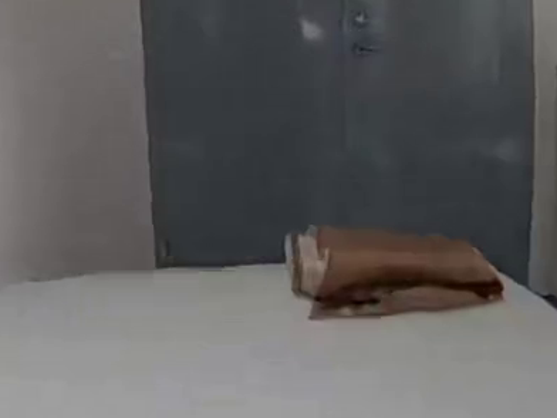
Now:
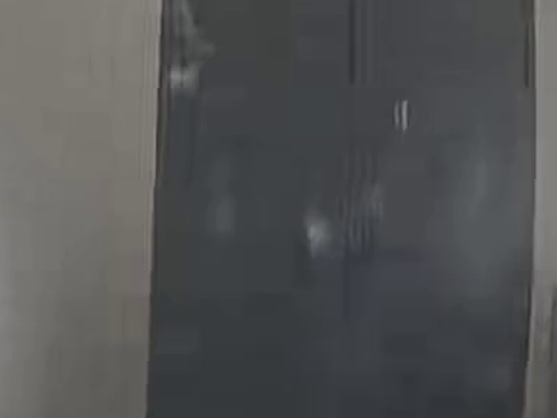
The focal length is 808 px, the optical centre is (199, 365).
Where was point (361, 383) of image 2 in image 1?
[367, 167]
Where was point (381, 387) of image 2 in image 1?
[387, 171]
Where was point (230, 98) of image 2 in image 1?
out of view
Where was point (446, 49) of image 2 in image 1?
out of view
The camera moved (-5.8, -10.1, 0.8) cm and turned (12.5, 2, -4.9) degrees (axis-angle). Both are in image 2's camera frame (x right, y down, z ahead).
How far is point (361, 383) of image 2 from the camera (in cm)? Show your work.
Same point in image 1: (367, 167)
Lens distortion: too large to triangulate
Estimated depth: about 295.6 cm
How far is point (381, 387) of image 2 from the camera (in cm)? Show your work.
Same point in image 1: (387, 171)
Lens distortion: too large to triangulate
Estimated depth: about 296.1 cm
